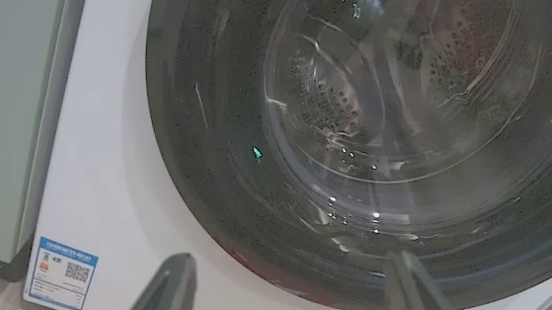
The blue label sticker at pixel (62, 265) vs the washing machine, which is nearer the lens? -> washing machine
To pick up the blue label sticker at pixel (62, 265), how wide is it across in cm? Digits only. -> 7.1
